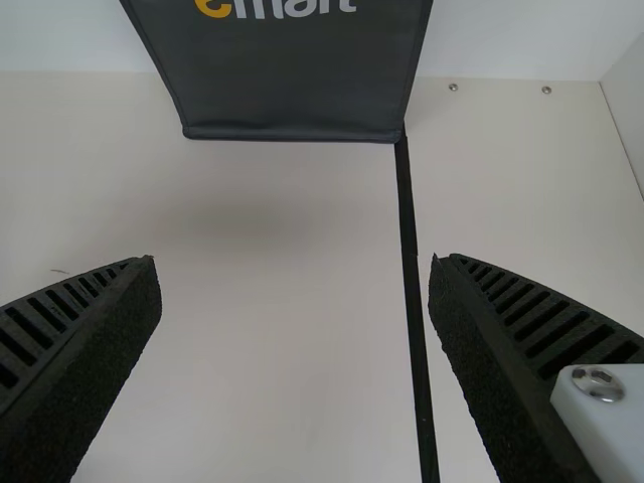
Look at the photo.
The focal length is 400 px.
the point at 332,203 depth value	50 cm
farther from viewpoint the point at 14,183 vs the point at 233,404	The point at 14,183
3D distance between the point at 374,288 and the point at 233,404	19 cm
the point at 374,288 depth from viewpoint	45 cm
